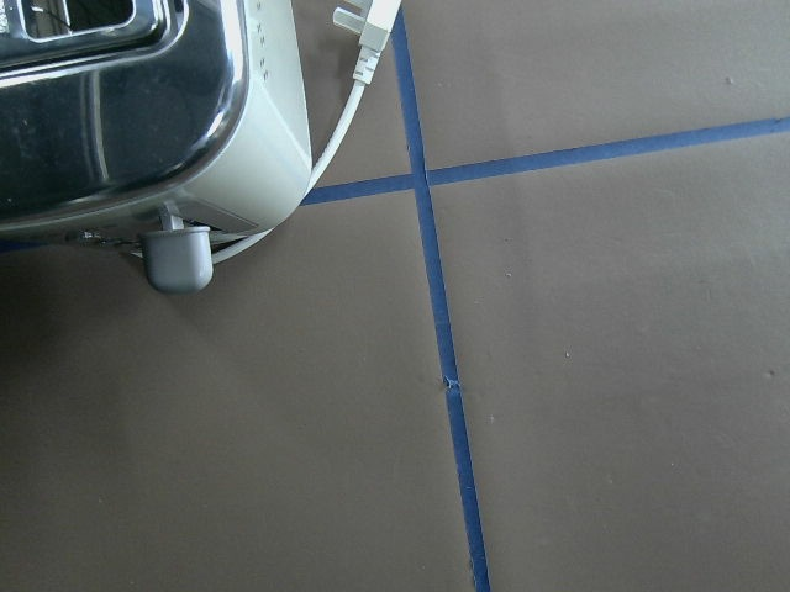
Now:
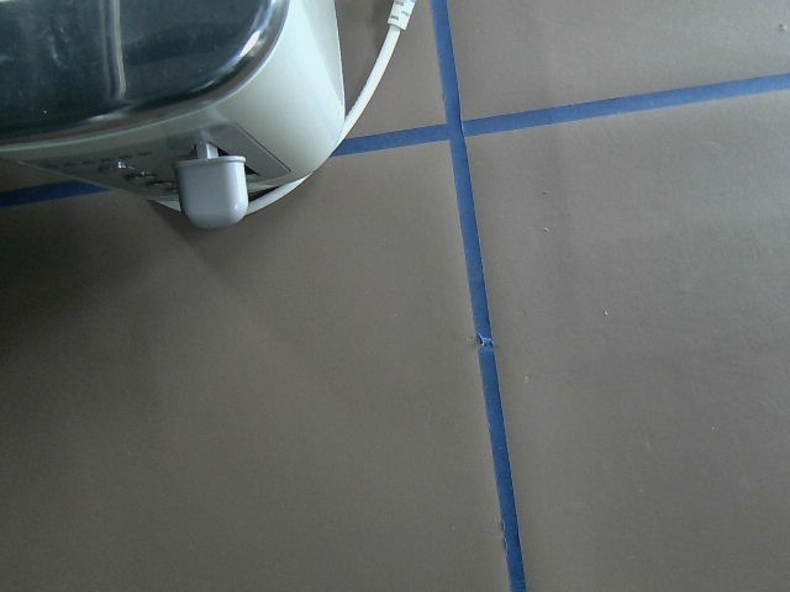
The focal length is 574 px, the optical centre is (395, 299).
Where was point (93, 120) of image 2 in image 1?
[61, 205]
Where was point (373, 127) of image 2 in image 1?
[340, 176]
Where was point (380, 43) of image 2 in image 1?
[346, 98]
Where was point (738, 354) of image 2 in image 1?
[694, 392]
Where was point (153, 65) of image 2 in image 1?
[117, 154]
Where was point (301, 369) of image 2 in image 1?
[272, 414]
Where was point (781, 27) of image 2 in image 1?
[728, 81]
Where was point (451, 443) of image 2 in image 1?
[420, 484]
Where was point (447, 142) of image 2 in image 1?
[412, 191]
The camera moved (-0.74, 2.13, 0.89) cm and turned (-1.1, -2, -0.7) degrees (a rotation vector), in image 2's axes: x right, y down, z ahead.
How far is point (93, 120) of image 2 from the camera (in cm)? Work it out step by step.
Match in image 1: (61, 205)
Lens distortion: small
Without the rotation = (61, 205) rotated by (1.1, 2, 0.7) degrees = (87, 192)
Parallax in y = 192 - 120 = 72 px
Pixels from centre = 192 - 299 = -107 px
Depth = (focal length · move down - pixels from centre · move ahead) / parallax = (574 · 2.13 - (-107) · 0.89) / 72 = (1222.62 - (-95.23)) / 72 = 1317.85 / 72 = 18.3 cm
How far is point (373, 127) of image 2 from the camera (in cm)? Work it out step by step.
Match in image 1: (340, 176)
Lens distortion: small
Without the rotation = (340, 176) rotated by (1.1, 2, 0.7) degrees = (362, 164)
Parallax in y = 164 - 127 = 37 px
Pixels from centre = 164 - 299 = -135 px
Depth = (focal length · move down - pixels from centre · move ahead) / parallax = (574 · 2.13 - (-135) · 0.89) / 37 = (1222.62 - (-120.15)) / 37 = 1342.77 / 37 = 36.3 cm
